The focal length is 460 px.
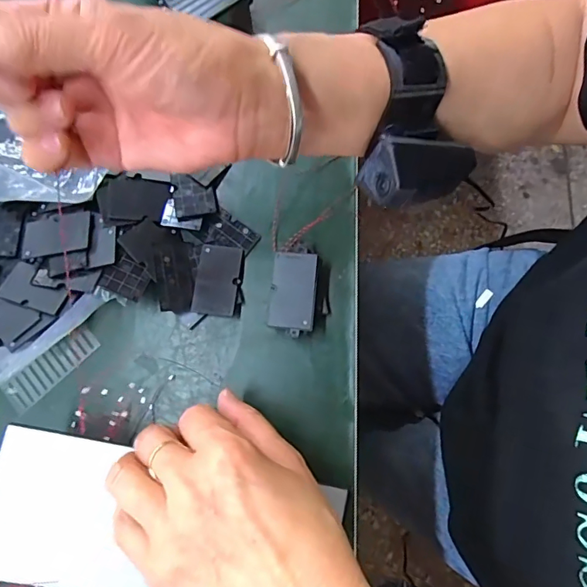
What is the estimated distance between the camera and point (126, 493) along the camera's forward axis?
0.219 m

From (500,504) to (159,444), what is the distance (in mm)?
228

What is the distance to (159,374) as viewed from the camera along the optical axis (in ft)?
1.028

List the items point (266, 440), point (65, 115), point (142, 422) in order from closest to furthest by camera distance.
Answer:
point (65, 115), point (266, 440), point (142, 422)

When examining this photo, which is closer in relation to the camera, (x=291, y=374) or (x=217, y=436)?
(x=217, y=436)

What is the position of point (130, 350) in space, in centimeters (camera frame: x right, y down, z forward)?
(-11.2, 3.9, 31.8)

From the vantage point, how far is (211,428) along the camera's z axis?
0.743 ft

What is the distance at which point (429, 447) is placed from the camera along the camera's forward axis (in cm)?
46.5

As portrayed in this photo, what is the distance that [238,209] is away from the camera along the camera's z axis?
1.091 ft

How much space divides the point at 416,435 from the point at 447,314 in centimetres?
12.9

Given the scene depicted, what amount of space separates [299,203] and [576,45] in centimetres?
18.9

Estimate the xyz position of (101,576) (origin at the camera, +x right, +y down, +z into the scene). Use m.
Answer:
(-0.108, 0.158, 0.259)

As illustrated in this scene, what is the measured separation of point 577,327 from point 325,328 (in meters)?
0.148

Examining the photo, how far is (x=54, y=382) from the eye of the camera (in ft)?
1.041

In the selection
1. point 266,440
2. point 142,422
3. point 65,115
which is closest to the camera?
point 65,115

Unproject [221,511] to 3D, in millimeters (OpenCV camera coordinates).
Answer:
(-32, 96, 204)

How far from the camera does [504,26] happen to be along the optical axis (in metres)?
0.274

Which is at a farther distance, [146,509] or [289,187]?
[289,187]

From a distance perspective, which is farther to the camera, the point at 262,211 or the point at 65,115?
the point at 262,211

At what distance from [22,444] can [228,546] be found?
0.142 metres

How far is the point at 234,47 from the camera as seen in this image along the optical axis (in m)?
0.205

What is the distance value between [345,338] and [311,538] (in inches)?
5.22

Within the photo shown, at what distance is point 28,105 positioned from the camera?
19.9 cm
